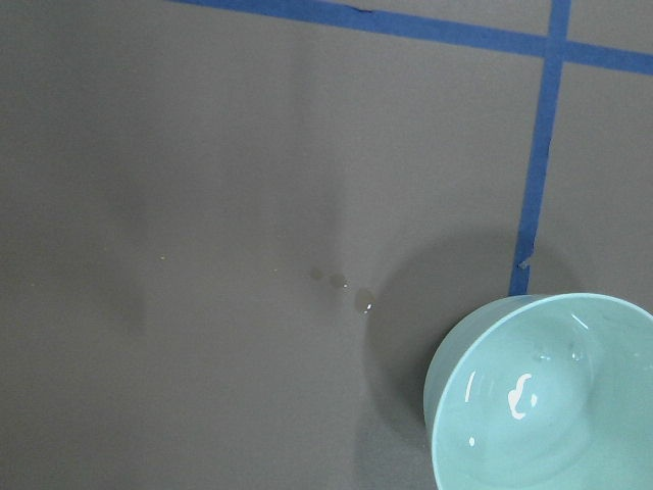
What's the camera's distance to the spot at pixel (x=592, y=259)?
239 millimetres

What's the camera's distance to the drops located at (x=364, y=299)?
228 millimetres

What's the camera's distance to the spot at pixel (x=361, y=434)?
237 millimetres

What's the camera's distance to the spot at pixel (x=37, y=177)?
204 millimetres

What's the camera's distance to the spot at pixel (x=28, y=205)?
205 millimetres

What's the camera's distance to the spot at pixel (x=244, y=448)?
230 millimetres

